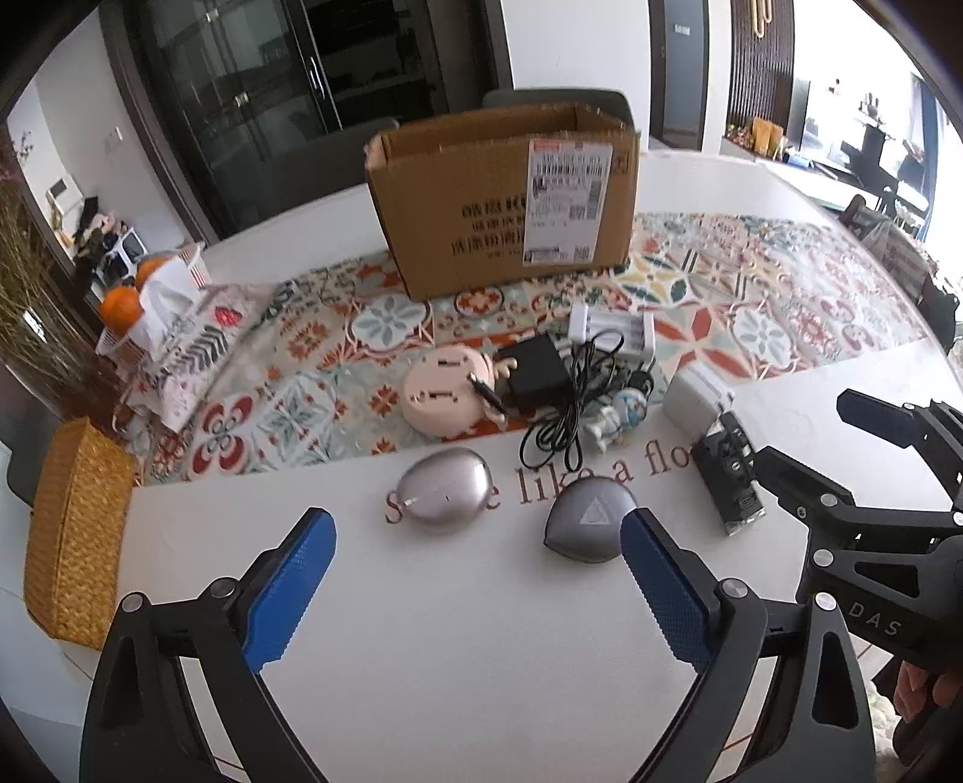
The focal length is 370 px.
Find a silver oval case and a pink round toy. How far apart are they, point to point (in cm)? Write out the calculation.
Silver oval case: at (445, 489), depth ≈ 22.4 cm
Pink round toy: at (442, 390), depth ≈ 25.7 cm
Gap in the image plane ≈ 6.3 cm
Depth gap = 25.7 - 22.4 = 3.3 cm
Distance = √(gap in the image plane² + depth gap²) = √(6.3² + 3.3²) = 7.1 cm
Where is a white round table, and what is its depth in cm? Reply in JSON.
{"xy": [450, 650], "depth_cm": 19.4}
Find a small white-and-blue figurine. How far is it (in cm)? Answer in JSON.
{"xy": [613, 417], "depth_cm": 24.0}
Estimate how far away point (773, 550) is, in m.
0.186
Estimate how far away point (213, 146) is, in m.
1.013
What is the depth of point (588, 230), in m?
0.317
